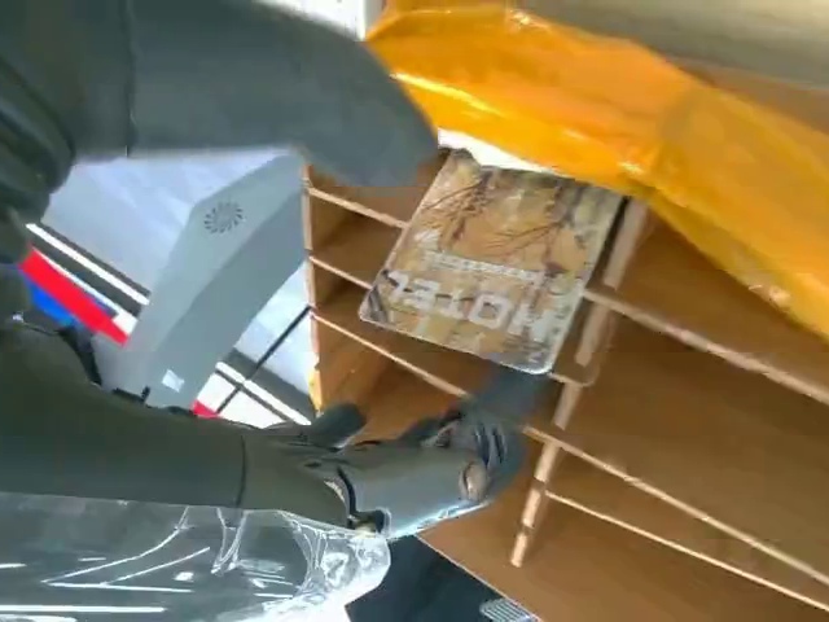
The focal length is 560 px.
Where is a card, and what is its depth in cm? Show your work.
Position in the image: (492, 259)
Opposite edges: (408, 224), (581, 293)
Size in the image = √((581 − 408)² + (293 − 224)²) = 186 px
Actual size ≈ 5.1 cm
Distance from the camera = focal length × actual size / size in the image = 560 × 5.1 / 186 = 15.4 cm
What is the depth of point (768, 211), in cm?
11.9
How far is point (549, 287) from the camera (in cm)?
14.2
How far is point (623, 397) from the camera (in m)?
0.173
